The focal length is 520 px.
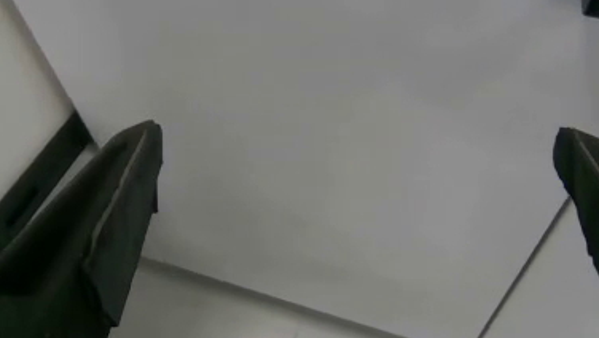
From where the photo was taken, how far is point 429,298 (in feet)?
1.59

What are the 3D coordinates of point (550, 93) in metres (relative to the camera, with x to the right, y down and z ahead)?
(0.133, -0.040, 0.267)

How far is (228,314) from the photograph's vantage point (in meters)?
0.70

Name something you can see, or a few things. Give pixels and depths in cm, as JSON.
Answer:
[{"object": "white cupboard door", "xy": [341, 75], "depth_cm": 32.3}]

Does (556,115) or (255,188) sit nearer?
(556,115)

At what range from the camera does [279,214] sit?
48.4 cm

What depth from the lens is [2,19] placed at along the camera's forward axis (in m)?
0.40

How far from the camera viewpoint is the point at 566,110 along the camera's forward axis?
271 millimetres

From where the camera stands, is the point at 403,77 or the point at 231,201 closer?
the point at 403,77

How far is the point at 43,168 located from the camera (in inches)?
18.80

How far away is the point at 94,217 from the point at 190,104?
327 millimetres

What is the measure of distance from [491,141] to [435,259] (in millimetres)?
151

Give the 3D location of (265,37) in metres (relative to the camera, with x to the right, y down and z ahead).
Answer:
(-0.021, -0.082, 0.323)

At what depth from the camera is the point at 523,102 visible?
28.0 centimetres

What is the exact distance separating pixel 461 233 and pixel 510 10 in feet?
0.64

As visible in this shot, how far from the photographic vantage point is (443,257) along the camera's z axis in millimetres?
423

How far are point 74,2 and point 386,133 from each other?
0.24 m

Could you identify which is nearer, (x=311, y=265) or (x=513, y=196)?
(x=513, y=196)
